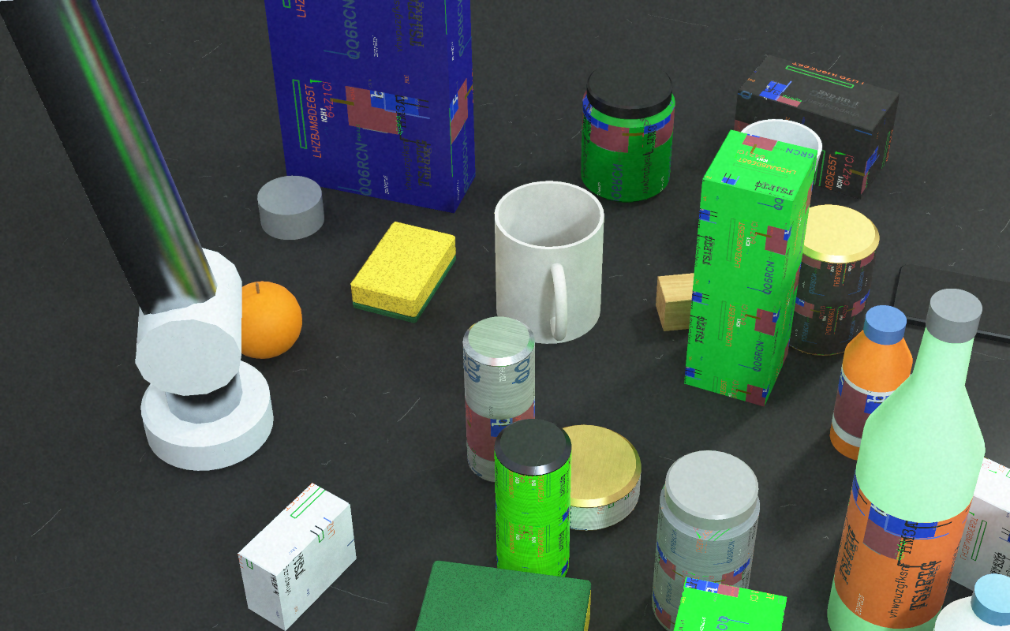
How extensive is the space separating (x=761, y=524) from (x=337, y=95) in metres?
0.552

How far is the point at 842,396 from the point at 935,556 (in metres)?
0.216

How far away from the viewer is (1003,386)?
129.5 centimetres

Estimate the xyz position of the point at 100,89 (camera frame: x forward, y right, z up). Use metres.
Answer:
(1.032, -0.264, 0.147)

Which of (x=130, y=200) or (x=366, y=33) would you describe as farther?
(x=366, y=33)

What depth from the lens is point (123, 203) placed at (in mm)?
1089

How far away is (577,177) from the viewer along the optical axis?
1.526 metres

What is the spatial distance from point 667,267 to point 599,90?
17.4 centimetres

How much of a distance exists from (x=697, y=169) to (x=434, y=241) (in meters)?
0.287

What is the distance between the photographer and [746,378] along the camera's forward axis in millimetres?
1280

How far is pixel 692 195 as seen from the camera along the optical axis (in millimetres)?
1503

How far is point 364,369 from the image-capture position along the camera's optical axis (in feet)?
4.367

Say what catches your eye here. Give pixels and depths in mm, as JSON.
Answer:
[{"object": "jar", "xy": [627, 131], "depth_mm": 1433}, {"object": "cylinder", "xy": [290, 207], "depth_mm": 1448}]

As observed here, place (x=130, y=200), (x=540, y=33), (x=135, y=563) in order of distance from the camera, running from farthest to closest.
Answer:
(x=540, y=33) > (x=135, y=563) > (x=130, y=200)

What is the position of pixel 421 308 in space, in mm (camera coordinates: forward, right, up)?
(1379, -72, 7)

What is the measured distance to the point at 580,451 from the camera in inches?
47.66

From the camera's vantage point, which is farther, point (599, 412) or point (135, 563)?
point (599, 412)

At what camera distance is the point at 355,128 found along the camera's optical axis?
57.34 inches
